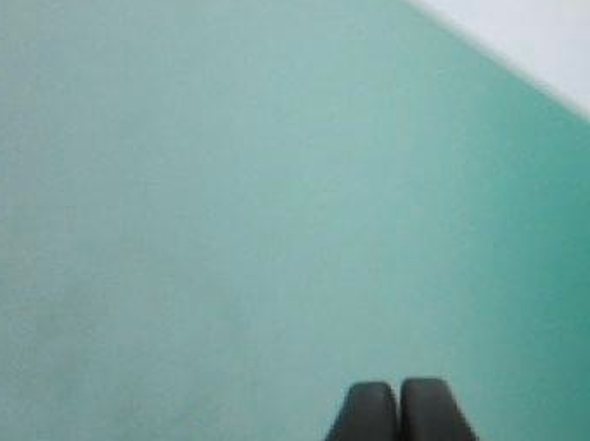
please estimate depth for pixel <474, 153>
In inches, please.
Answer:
24.0in.
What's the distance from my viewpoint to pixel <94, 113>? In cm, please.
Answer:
40.6cm.
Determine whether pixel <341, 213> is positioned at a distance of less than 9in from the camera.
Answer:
No.
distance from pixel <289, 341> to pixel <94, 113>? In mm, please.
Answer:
147mm.
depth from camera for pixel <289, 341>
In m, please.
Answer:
0.444m.
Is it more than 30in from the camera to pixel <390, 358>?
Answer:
No.
